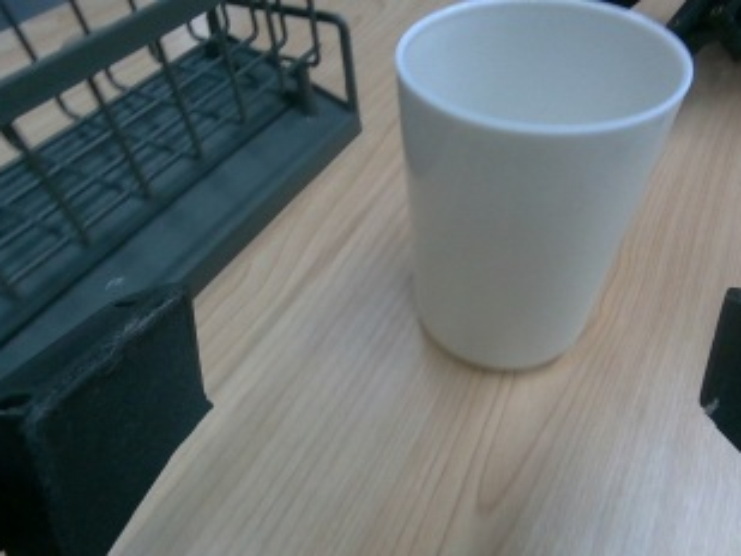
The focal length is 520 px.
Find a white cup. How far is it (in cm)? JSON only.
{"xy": [545, 82], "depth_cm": 16.6}
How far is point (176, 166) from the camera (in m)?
0.230
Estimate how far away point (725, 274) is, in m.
0.214
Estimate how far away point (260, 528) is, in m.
0.157
